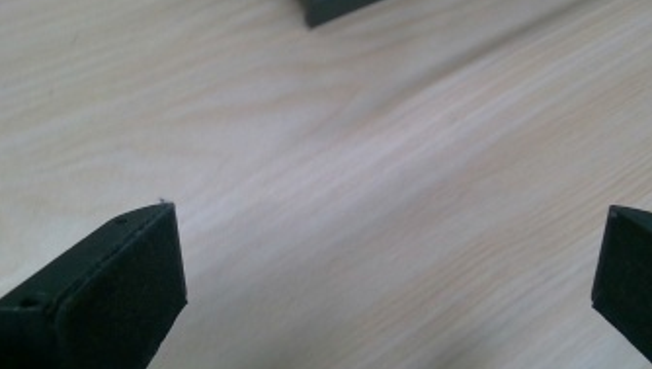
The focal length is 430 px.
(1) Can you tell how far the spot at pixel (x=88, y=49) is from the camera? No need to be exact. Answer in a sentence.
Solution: The depth of the spot at pixel (x=88, y=49) is 7 inches.
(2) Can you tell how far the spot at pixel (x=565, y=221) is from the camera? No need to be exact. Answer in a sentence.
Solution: The depth of the spot at pixel (x=565, y=221) is 6 inches.
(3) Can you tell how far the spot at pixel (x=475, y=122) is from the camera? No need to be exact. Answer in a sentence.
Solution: The depth of the spot at pixel (x=475, y=122) is 6 inches.
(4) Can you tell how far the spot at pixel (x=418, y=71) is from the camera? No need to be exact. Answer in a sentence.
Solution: The depth of the spot at pixel (x=418, y=71) is 7 inches.
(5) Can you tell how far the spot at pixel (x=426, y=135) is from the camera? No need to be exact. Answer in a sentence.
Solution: The depth of the spot at pixel (x=426, y=135) is 6 inches.
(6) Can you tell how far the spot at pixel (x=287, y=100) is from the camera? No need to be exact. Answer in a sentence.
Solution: The depth of the spot at pixel (x=287, y=100) is 7 inches.
